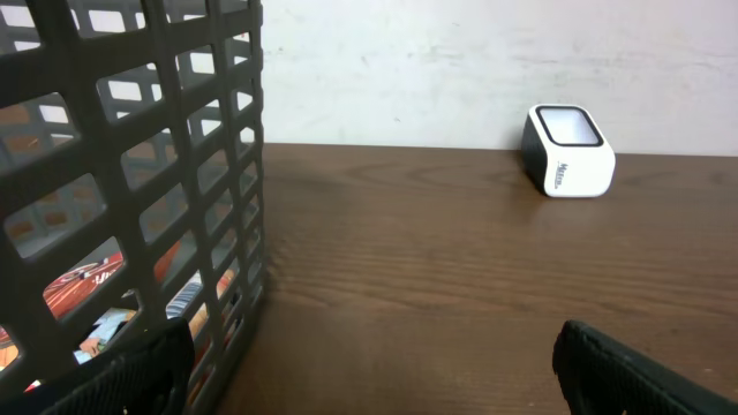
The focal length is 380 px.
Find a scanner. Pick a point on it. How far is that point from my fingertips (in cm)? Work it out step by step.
Where the fingertips would meet: at (367, 340), depth ~ 9.5 cm
Scanner: at (571, 156), depth ~ 45.3 cm
Forward = object depth - fingertip depth = 45.3 - 9.5 = 35.8 cm
Right of the fingertips ~ 24.4 cm
Down from the fingertips ~ -9.7 cm
Straight-line distance = sqrt(forward**2 + right**2 + down**2) = sqrt(35.8**2 + 24.4**2 + (-9.7)**2) = 44.4 cm
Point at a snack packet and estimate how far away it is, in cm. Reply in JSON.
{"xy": [87, 277], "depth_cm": 21.8}
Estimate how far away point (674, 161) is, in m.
0.574
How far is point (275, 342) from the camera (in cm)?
28.8
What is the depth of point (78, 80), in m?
0.099
